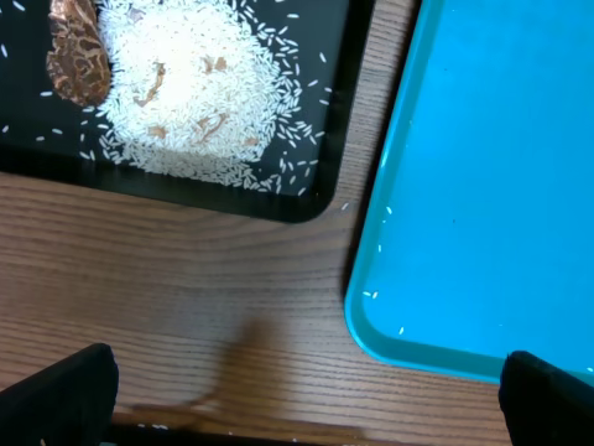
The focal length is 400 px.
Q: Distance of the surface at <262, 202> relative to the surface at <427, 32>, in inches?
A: 5.9 in.
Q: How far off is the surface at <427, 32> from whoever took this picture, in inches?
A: 9.7 in.
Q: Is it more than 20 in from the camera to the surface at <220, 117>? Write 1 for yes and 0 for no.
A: 0
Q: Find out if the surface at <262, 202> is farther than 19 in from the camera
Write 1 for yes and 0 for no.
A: 0
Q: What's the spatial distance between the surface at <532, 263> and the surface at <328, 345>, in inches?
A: 6.5 in.
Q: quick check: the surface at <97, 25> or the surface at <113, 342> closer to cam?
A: The surface at <97, 25>.
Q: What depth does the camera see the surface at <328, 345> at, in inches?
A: 12.2 in.
